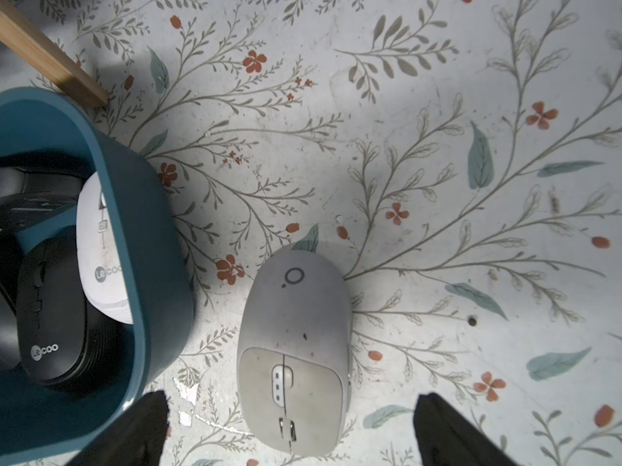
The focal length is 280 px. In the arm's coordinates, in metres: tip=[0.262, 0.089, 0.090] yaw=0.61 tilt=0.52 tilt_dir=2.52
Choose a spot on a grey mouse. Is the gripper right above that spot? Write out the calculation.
Grey mouse: at (293, 360)
Spot straight below the gripper: (313, 361)
Offset right in the image ≈ -0.010 m
Offset up in the image ≈ 0.000 m
Image right, in the arm's axes = (cos(yaw), sin(yaw)) = (cos(0.61), sin(0.61)) = (0.820, 0.573)
Image up, in the arm's axes = (-sin(yaw), cos(yaw)) = (-0.573, 0.820)
Move = offset right × image right + offset up × image up = -0.010 × (0.820, 0.573) + 0.000 × (-0.573, 0.820) = (-0.008, -0.006) m
New position = tip + move = (0.262, 0.089) + (-0.008, -0.006) = (0.254, 0.083) m
Length of the move = √((-0.008)² + (-0.006)²) = 0.010 m
Lined up (within 0.02 m)? 0.010 < 0.02, so yes
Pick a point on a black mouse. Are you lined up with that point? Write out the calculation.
Black mouse: at (66, 334)
Spot straight below the gripper: (313, 361)
Offset right in the image ≈ -0.154 m
Offset up in the image ≈ 0.001 m
Image right, in the arm's axes = (cos(yaw), sin(yaw)) = (cos(0.61), sin(0.61)) = (0.820, 0.573)
Image up, in the arm's axes = (-sin(yaw), cos(yaw)) = (-0.573, 0.820)
Move = offset right × image right + offset up × image up = -0.154 × (0.820, 0.573) + 0.001 × (-0.573, 0.820) = (-0.127, -0.087) m
New position = tip + move = (0.262, 0.089) + (-0.127, -0.087) = (0.135, 0.002) m
Length of the move = √((-0.127)² + (-0.087)²) = 0.154 m
Lined up (within 0.02 m)? 0.154 ≥ 0.02, so no
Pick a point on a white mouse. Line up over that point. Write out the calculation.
White mouse: at (97, 254)
Spot straight below the gripper: (313, 361)
Offset right in the image ≈ -0.129 m
Offset up in the image ≈ 0.048 m
Image right, in the arm's axes = (cos(yaw), sin(yaw)) = (cos(0.61), sin(0.61)) = (0.820, 0.573)
Image up, in the arm's axes = (-sin(yaw), cos(yaw)) = (-0.573, 0.820)
Move = offset right × image right + offset up × image up = -0.129 × (0.820, 0.573) + 0.048 × (-0.573, 0.820) = (-0.133, -0.035) m
New position = tip + move = (0.262, 0.089) + (-0.133, -0.035) = (0.129, 0.054) m
Length of the move = √((-0.133)² + (-0.035)²) = 0.138 m
Lined up before the move (within 0.02 m)? 0.138 ≥ 0.02, so no
